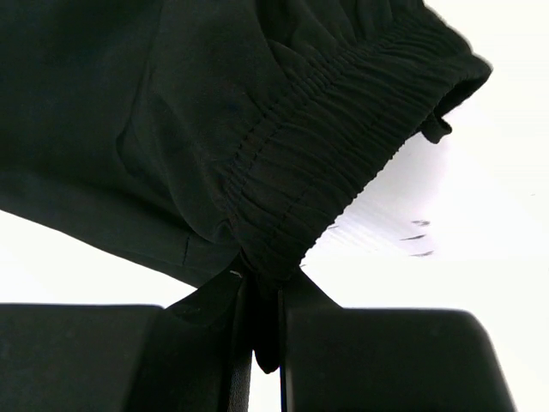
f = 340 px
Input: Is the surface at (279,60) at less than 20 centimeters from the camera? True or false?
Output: True.
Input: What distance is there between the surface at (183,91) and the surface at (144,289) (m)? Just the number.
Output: 0.16
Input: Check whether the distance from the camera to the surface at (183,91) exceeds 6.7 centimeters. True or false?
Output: True.
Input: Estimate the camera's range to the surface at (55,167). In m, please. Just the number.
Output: 0.21
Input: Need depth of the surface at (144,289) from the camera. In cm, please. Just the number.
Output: 24
